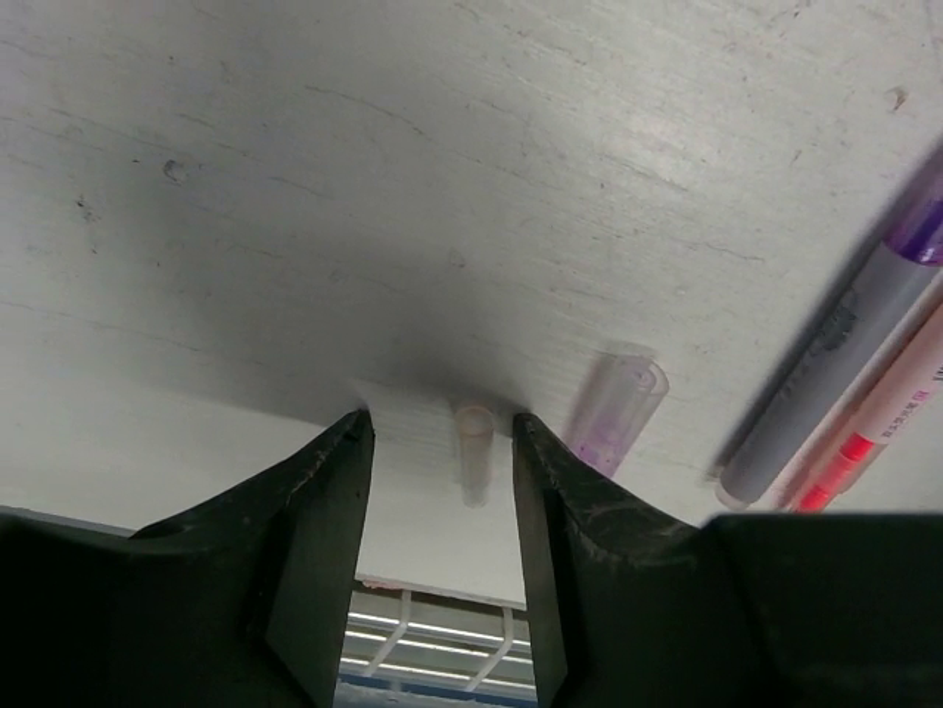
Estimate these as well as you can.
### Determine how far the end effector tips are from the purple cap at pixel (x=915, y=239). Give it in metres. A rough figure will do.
0.11 m

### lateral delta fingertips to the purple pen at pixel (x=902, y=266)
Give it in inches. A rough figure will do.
Right: 4 in

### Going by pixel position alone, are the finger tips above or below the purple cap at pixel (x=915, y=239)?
Below

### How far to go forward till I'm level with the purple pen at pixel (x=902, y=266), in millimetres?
5 mm

